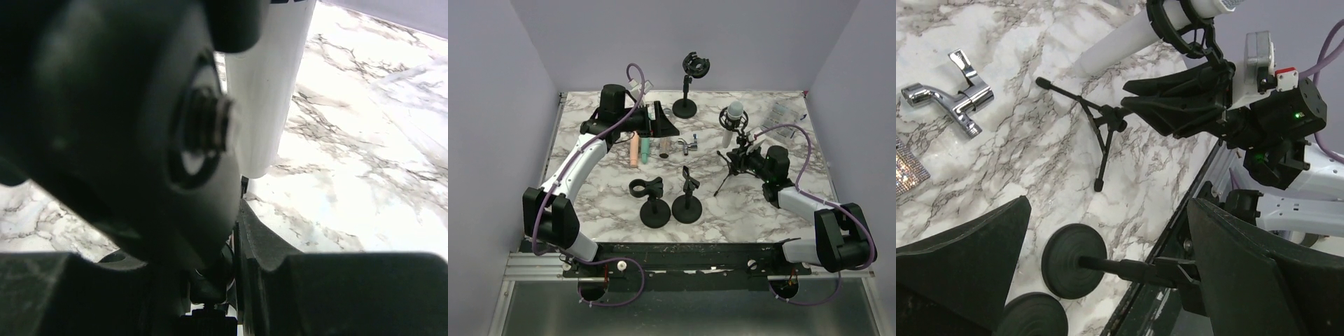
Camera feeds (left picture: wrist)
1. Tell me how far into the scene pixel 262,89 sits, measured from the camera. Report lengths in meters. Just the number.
0.115
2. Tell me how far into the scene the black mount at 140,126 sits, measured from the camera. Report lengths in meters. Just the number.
0.043
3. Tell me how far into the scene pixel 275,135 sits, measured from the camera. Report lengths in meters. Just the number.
0.152
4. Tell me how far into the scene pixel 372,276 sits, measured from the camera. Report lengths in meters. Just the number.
0.032
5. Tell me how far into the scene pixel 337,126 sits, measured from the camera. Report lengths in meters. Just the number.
0.319
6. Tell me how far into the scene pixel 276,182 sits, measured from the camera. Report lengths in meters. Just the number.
0.288
